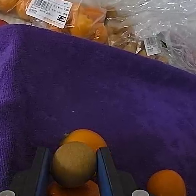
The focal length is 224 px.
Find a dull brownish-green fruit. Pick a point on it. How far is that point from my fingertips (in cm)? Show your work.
Where the fingertips would meet: pixel (72, 155), depth ≈ 13.1 cm
Dull brownish-green fruit: pixel (74, 164), depth ≈ 10.7 cm
Forward = object depth − fingertip depth = 10.7 − 13.1 = -2.4 cm
Right of the fingertips ≈ 0.1 cm
Down from the fingertips ≈ -0.2 cm
Straight-line distance = √(forward² + right² + down²) = √((-2.4)² + 0.1² + (-0.2)²) = 2.4 cm
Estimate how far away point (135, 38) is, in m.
0.296
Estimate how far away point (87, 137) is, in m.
0.148
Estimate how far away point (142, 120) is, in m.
0.229
